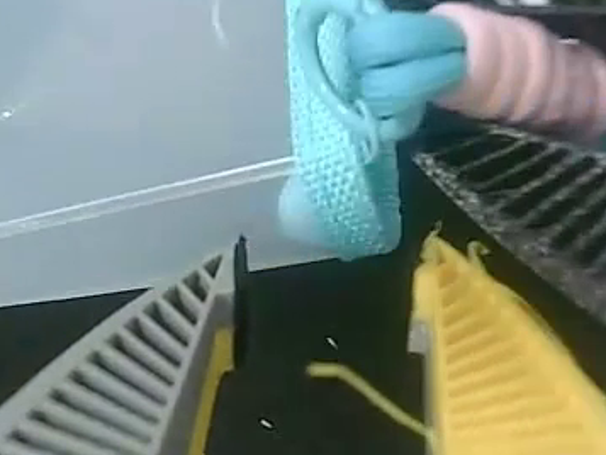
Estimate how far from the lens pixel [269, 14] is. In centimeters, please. Its depth is about 24.5cm.
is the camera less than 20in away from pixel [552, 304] Yep
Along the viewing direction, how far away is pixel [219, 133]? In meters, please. 0.191m or so.
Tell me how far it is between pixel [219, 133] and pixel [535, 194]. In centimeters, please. Estimated: 10.0cm.
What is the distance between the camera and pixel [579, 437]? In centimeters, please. Depth: 7.2cm.
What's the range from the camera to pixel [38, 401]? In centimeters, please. I'd say 7.6cm.
